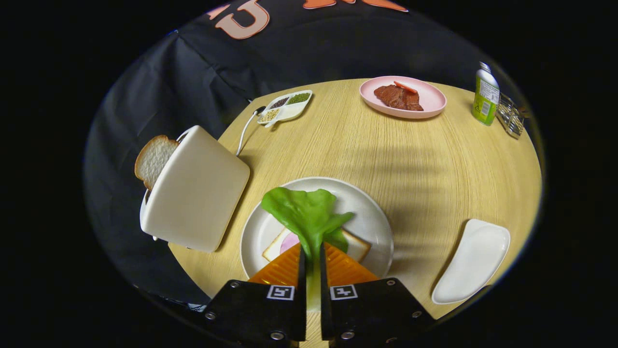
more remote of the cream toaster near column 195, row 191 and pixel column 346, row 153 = pixel column 346, row 153
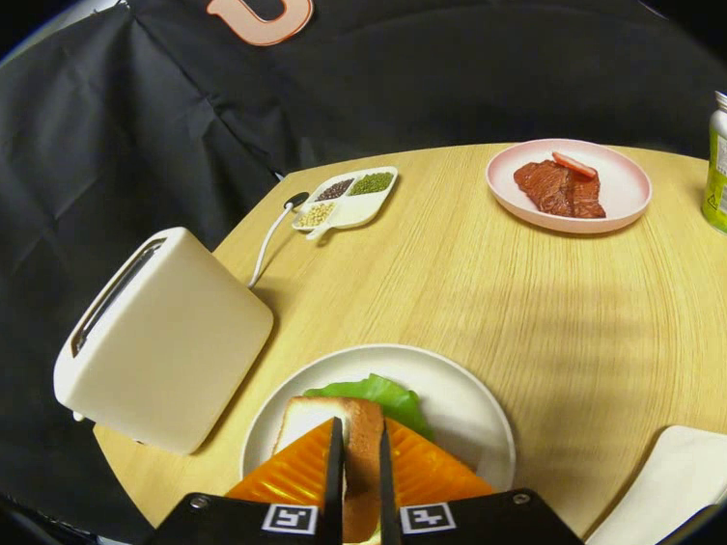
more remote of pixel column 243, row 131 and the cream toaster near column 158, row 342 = pixel column 243, row 131
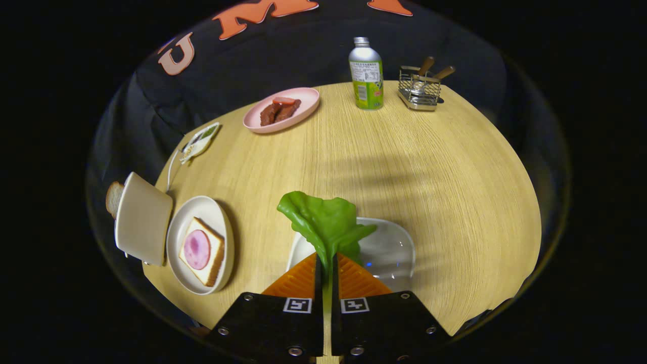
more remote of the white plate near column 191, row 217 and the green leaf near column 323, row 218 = white plate
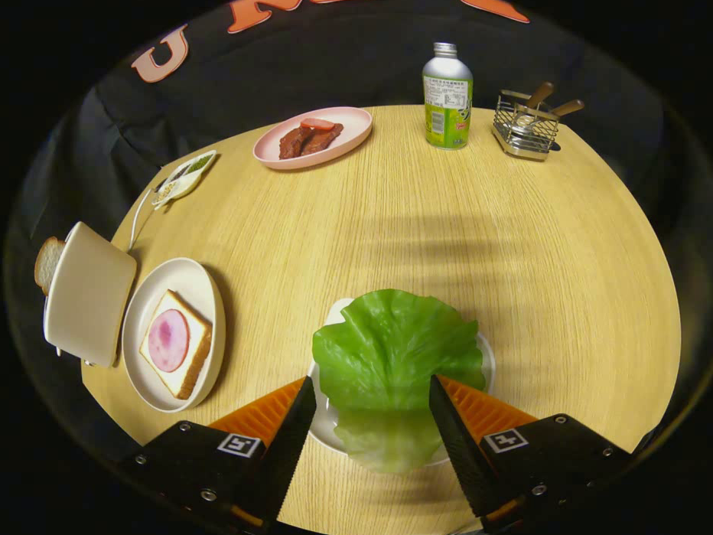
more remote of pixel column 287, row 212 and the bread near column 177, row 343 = pixel column 287, row 212
